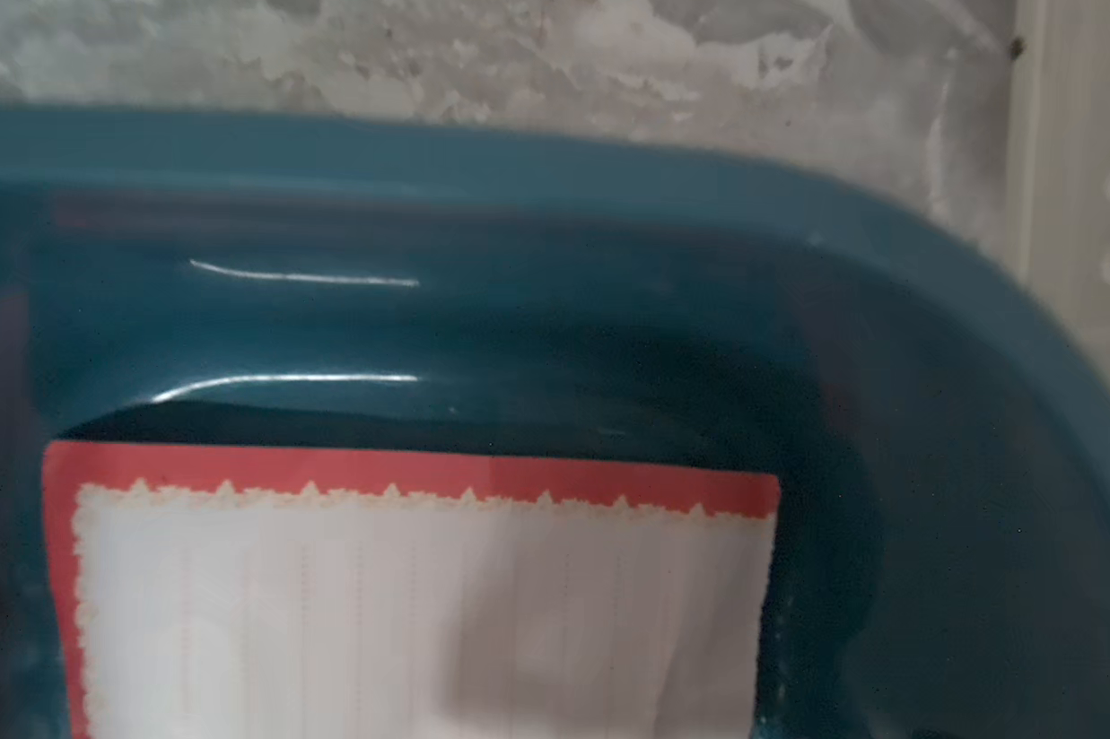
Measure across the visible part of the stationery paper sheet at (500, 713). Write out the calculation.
Physical size ≈ 12.1 cm
Edges: (72, 713), (751, 713)
Size in the image = 751 − 72 = 679 px
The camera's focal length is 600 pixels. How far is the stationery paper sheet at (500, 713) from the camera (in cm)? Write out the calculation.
Distance from the camera = focal length × physical size / size in the image = 600 × 12.1 / 679 = 10.7 cm
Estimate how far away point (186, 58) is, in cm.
10.8
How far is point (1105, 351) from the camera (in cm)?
9.6
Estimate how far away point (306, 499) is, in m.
0.100
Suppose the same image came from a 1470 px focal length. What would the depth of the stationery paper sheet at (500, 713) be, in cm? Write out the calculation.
Distance from the camera = focal length × physical size / size in the image = 1470 × 12.1 / 679 = 26.2 cm
